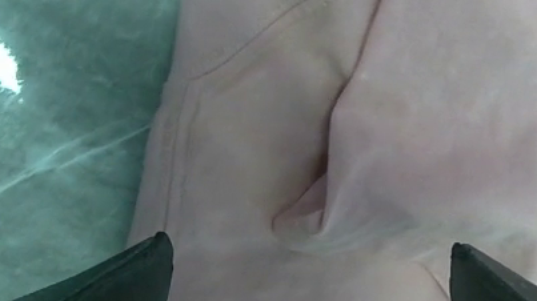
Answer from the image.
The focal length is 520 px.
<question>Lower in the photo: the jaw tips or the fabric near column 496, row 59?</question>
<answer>the jaw tips</answer>
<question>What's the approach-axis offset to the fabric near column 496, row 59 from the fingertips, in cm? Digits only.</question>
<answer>8.6</answer>
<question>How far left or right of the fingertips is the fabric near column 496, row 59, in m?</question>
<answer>right 0.069</answer>
